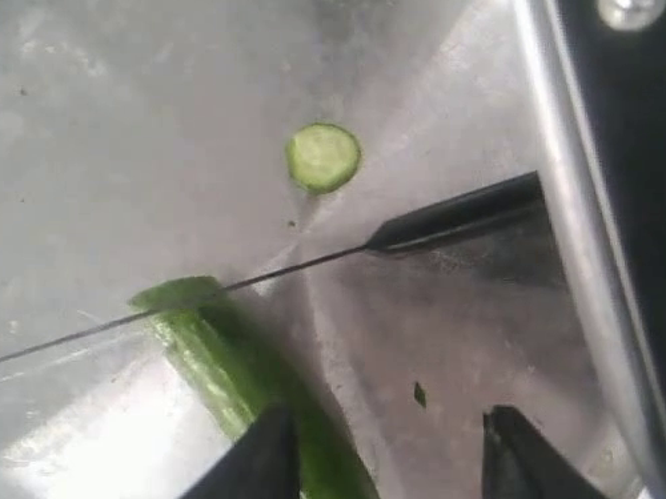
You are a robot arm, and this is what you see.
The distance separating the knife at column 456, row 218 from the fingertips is 0.11 metres.
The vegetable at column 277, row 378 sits 0.07 metres from the gripper's fingertips.
